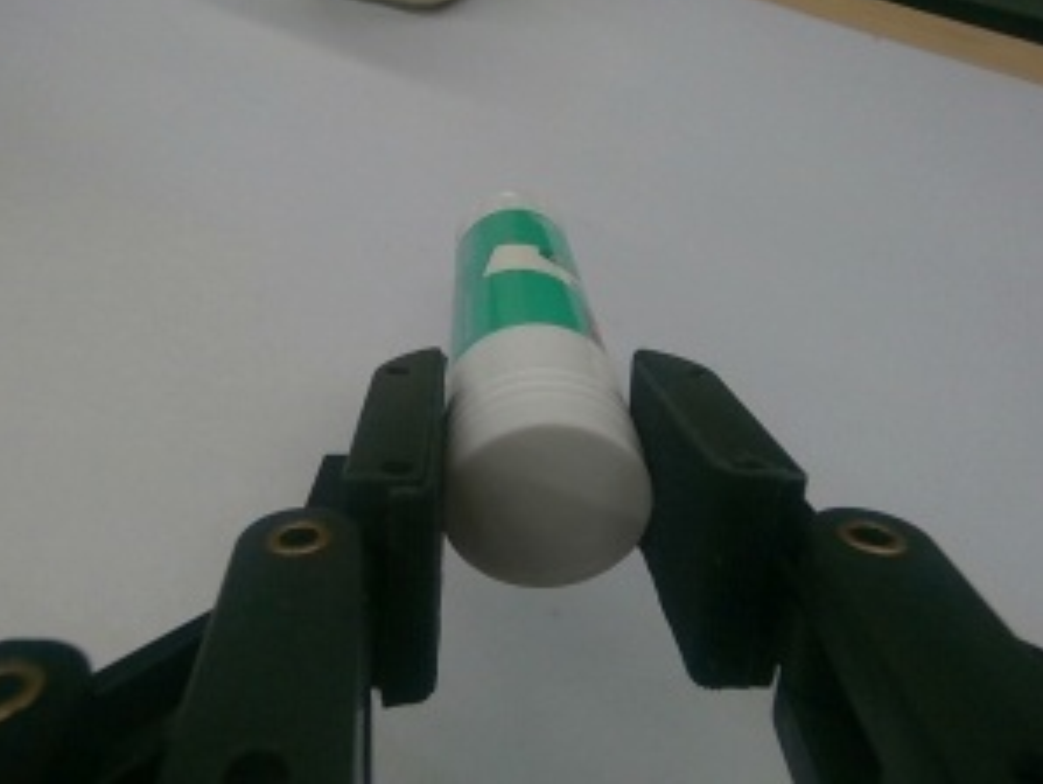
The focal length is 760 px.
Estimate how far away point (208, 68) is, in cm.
32.3
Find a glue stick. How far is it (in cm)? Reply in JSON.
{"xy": [544, 463], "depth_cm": 8.5}
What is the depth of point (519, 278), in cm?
13.3
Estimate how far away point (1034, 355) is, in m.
0.226
